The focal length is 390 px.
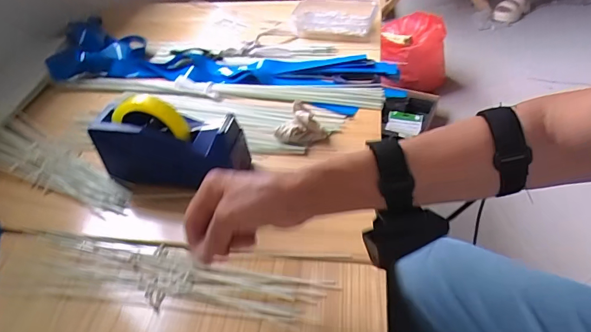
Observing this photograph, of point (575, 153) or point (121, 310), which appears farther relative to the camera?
point (121, 310)

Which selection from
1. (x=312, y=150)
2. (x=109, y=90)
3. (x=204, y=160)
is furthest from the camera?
(x=109, y=90)

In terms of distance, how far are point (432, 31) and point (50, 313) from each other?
1.33 metres

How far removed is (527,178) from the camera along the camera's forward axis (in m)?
0.32

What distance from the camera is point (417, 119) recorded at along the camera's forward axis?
55.23 inches

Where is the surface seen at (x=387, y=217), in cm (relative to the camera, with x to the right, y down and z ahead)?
(7.8, 4.3, 33.2)

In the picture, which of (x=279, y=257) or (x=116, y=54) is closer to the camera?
(x=279, y=257)

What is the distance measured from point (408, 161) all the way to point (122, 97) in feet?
1.98

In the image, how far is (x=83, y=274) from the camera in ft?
1.54

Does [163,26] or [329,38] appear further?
[163,26]

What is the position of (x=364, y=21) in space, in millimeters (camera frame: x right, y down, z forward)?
(142, -299, 810)

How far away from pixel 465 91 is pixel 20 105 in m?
1.51

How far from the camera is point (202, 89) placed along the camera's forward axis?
724 mm

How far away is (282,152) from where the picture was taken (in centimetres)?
59.8

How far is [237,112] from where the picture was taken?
2.257ft

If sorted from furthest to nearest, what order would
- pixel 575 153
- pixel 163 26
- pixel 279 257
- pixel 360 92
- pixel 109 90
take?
pixel 163 26, pixel 109 90, pixel 360 92, pixel 279 257, pixel 575 153

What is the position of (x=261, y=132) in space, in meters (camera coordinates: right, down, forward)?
(-0.055, -0.055, 0.638)

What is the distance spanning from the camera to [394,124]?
54.93 inches

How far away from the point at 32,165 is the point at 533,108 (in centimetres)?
65.4

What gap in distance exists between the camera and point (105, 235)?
1.709 ft

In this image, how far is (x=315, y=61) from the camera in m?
0.76

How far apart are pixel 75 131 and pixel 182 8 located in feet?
1.71

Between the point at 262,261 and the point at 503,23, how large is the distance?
6.215 ft
